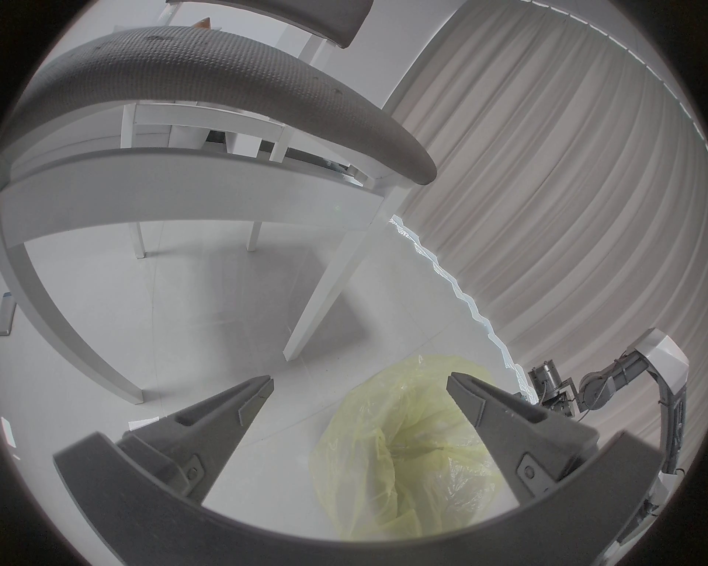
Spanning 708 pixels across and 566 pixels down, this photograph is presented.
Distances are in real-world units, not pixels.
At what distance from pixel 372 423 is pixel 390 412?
27mm

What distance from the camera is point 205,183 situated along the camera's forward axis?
0.082m

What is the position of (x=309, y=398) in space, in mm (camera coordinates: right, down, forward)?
(-101, 247, 371)

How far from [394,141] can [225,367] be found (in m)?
0.447

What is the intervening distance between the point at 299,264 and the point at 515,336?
1.314 m

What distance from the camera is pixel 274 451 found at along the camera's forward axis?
266mm

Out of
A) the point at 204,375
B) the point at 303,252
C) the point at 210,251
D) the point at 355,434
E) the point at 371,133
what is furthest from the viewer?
the point at 303,252

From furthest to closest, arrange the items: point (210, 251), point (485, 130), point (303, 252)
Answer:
point (485, 130)
point (303, 252)
point (210, 251)

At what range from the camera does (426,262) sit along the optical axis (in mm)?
1282

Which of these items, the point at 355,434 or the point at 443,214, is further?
the point at 443,214

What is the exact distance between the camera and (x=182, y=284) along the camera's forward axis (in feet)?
1.225

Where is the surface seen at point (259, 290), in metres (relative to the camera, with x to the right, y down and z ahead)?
(-0.264, 0.014, 0.489)

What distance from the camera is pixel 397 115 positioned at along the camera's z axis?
4.435ft

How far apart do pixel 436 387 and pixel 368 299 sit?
0.477 m

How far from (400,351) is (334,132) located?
24.39 inches

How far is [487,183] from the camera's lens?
1.006m

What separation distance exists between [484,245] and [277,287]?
1.247 m

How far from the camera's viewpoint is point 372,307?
68.1 cm

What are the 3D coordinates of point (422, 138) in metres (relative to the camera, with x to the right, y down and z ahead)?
(0.536, -1.173, 1.243)

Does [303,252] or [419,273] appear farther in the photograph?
[419,273]

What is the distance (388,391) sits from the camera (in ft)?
0.607

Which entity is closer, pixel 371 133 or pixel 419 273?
pixel 371 133

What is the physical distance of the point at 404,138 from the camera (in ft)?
0.355
